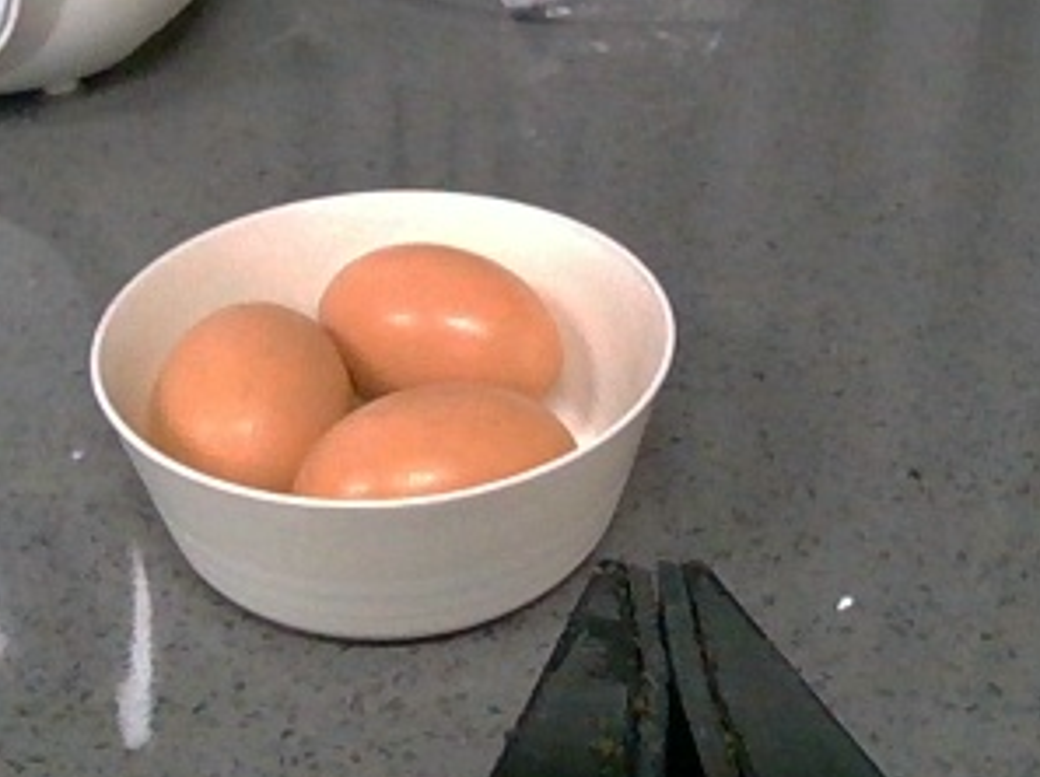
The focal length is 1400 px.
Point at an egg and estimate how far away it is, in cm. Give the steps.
Pixel: (418, 313)
Edge pixels: (320, 316), (554, 321)
Span in the image = √((554 - 320)² + (321 - 316)²) = 234 px
Actual span ≈ 5.3 cm
Distance from the camera = focal length × actual span / span in the image = 1400 × 5.3 / 234 = 31.7 cm
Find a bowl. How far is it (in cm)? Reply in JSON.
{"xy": [397, 568], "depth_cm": 25.2}
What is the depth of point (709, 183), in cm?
45.4
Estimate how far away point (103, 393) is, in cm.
27.0
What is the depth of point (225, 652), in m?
0.28
